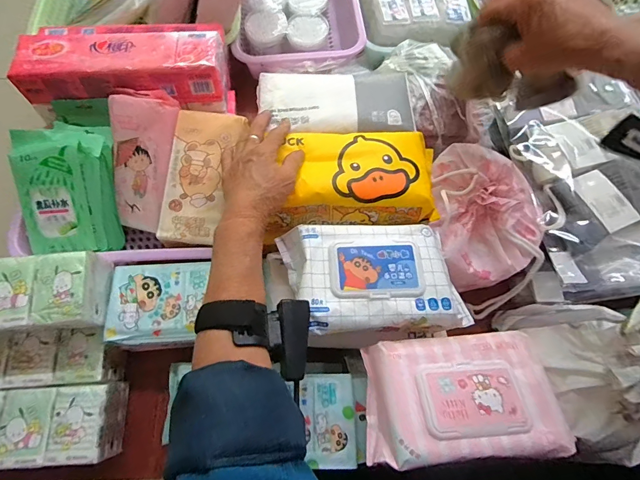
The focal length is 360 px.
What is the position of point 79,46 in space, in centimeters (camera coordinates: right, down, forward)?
(-32.1, -25.7, 43.6)

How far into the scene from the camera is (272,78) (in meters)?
0.46

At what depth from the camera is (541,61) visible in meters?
0.34

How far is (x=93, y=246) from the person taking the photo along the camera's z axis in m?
0.42

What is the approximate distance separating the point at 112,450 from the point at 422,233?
42.0 cm

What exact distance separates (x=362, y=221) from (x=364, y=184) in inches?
1.86

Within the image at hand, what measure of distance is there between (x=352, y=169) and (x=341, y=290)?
0.442ft

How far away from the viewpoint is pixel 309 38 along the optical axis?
0.58 meters

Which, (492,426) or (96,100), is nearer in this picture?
(492,426)

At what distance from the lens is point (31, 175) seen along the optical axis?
1.288 ft

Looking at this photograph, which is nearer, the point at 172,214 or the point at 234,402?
the point at 234,402

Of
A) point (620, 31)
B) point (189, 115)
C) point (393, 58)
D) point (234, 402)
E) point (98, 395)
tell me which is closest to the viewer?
point (234, 402)

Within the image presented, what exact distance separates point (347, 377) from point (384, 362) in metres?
0.06

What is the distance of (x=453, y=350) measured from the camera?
37.4cm

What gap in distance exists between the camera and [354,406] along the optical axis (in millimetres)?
395

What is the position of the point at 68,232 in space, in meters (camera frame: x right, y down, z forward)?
(-0.309, -0.010, 0.415)

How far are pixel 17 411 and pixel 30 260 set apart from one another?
163 mm

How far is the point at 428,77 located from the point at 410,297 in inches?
12.85

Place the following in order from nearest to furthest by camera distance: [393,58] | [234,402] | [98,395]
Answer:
[234,402] → [98,395] → [393,58]

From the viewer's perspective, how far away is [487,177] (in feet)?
1.42

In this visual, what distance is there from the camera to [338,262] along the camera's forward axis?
0.38 metres

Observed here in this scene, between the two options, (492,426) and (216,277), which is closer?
(216,277)

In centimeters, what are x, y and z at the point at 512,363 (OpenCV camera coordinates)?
(18.6, 11.8, 37.9)
